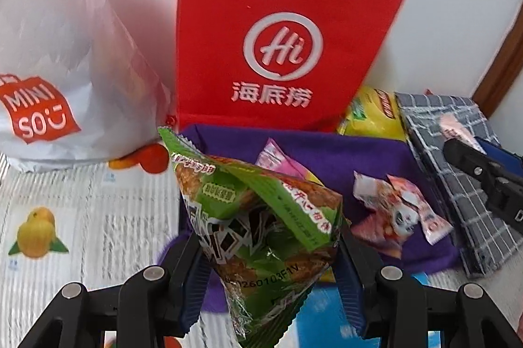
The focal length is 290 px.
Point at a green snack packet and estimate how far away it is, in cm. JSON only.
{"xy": [263, 232], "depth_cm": 8.0}
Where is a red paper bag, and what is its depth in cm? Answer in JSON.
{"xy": [286, 28], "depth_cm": 27.6}
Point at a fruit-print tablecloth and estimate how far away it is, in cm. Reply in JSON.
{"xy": [44, 232], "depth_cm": 23.9}
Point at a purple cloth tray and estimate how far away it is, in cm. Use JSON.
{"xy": [375, 158], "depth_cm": 41.3}
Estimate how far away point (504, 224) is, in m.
0.371
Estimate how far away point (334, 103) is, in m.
0.363
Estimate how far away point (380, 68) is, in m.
0.493
